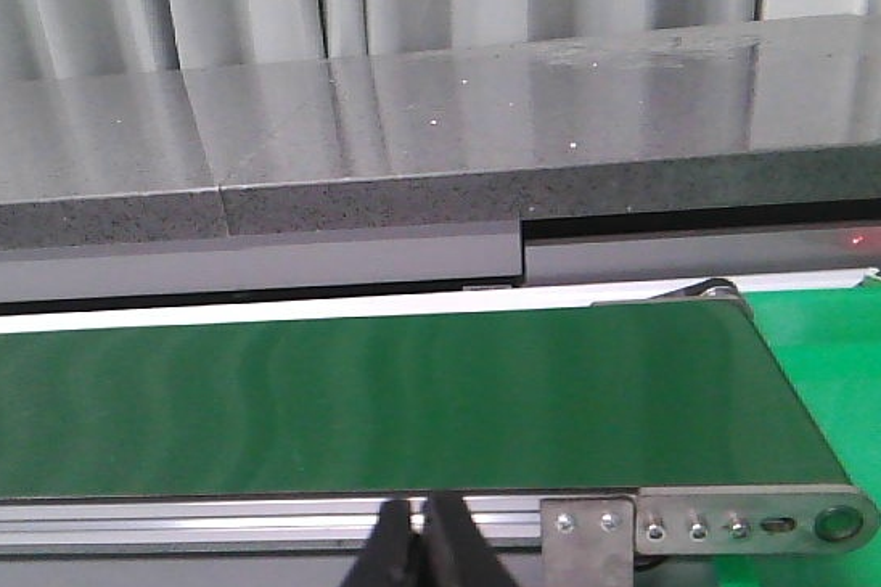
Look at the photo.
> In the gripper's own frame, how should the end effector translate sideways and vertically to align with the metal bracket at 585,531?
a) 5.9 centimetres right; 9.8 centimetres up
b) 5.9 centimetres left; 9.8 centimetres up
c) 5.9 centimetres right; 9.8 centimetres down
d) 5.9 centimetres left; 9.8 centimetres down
c
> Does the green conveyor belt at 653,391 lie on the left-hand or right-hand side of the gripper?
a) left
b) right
b
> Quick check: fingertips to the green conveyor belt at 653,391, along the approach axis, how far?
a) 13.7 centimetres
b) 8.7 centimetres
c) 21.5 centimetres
c
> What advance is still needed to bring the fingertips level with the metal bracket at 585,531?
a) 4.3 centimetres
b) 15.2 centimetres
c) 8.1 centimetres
b
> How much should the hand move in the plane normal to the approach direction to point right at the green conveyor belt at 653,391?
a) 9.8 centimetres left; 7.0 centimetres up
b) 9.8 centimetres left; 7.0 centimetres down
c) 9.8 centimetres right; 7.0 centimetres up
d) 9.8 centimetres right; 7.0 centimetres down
d
